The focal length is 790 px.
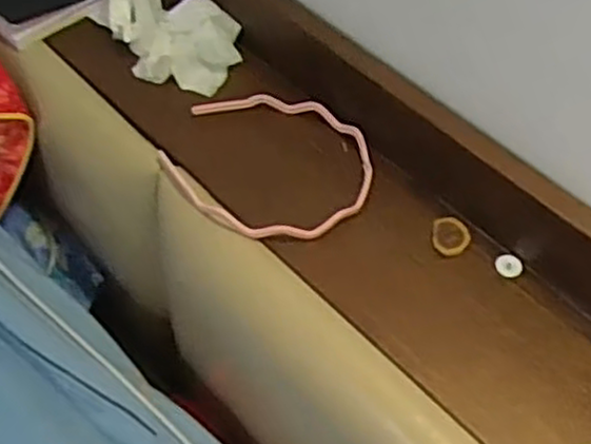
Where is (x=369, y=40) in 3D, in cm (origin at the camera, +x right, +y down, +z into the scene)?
(5.2, -12.8, 55.2)

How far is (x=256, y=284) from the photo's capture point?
51.9 cm

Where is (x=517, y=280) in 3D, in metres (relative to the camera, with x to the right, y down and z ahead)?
(0.144, 0.038, 0.507)

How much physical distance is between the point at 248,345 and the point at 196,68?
21.6 centimetres

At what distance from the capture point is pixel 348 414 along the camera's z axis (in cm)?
49.4

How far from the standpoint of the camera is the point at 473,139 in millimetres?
502

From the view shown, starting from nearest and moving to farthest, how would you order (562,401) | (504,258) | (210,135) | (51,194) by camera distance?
(562,401) → (504,258) → (210,135) → (51,194)

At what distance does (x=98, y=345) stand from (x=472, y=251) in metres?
0.306

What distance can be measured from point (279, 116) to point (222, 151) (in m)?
0.051

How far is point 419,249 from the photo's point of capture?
20.41 inches

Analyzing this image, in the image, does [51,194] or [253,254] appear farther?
[51,194]

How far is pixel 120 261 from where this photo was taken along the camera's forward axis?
68.3 centimetres

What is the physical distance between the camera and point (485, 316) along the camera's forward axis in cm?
49.1

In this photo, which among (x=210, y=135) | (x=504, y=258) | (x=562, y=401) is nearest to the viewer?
(x=562, y=401)

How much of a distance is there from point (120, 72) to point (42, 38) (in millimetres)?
80

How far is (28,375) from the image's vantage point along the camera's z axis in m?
0.602

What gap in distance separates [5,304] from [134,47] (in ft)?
0.731

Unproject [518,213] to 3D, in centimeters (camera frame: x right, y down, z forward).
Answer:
(15.0, -0.6, 52.4)

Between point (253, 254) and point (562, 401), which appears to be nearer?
point (562, 401)

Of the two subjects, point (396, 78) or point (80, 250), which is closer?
point (396, 78)

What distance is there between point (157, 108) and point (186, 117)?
25mm

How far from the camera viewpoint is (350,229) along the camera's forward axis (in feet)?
1.721

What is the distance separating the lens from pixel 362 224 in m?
0.527
